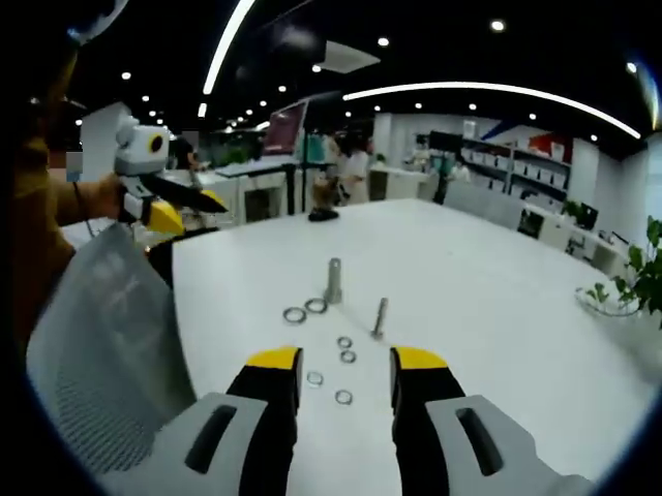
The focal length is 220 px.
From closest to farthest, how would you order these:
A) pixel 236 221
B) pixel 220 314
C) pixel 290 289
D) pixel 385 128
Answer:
pixel 220 314 < pixel 290 289 < pixel 236 221 < pixel 385 128

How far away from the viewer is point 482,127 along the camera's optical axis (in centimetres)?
333.9

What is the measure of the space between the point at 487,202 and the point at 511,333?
0.892 m

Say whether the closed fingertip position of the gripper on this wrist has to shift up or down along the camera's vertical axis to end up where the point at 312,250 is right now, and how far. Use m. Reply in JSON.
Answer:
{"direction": "up", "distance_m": 0.067}

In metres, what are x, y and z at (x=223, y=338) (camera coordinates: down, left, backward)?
(0.112, 0.150, -0.242)

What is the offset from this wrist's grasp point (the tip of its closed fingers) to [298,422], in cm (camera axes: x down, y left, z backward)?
(9.6, 4.2, -3.1)

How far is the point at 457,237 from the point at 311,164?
5.610 feet

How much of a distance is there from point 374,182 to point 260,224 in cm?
305.1

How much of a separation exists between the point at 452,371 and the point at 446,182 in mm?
3542

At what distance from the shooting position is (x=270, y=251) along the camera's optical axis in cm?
47.9

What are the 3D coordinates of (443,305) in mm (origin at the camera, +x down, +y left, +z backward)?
(87, -172, -327)

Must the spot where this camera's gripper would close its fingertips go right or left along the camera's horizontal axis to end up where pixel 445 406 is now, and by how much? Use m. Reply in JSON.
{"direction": "right", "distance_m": 0.030}

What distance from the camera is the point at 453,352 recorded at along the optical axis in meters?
0.234

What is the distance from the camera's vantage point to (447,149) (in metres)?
2.864

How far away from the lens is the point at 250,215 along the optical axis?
2473 mm

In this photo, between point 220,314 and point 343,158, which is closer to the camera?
point 220,314

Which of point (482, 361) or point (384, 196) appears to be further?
point (384, 196)

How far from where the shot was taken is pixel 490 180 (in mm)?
3363

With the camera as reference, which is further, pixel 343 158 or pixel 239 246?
pixel 343 158

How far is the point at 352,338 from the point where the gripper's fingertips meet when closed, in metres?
0.145

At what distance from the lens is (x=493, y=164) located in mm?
3247

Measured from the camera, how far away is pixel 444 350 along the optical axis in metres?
0.238

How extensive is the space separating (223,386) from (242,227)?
51.2 centimetres

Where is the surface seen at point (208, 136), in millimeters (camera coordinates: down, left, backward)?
(-2656, 2991, -3860)

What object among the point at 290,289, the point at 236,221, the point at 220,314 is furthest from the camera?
the point at 236,221

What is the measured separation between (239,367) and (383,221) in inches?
24.64

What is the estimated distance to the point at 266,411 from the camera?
0.188 ft
